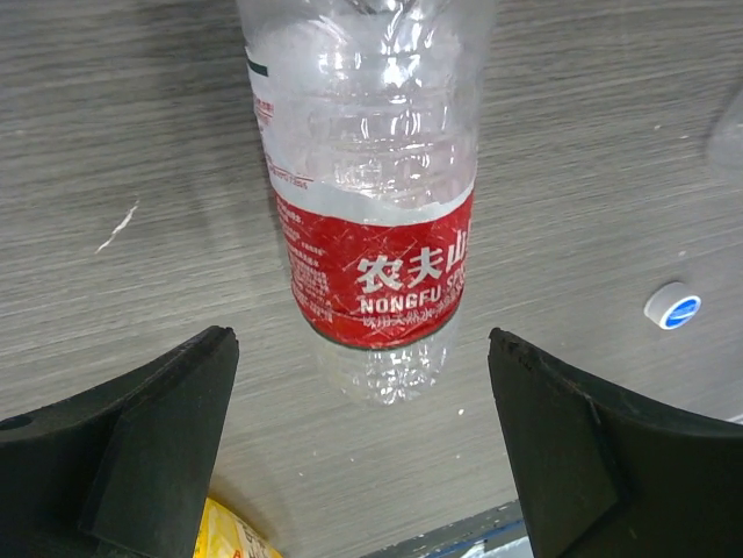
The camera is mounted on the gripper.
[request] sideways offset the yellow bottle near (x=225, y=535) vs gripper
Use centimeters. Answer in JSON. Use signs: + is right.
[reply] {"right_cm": -7.5}
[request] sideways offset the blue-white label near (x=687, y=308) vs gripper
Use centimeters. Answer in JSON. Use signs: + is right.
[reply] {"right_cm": 21.2}
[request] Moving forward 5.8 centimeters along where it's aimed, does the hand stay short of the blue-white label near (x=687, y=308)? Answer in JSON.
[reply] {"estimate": true}
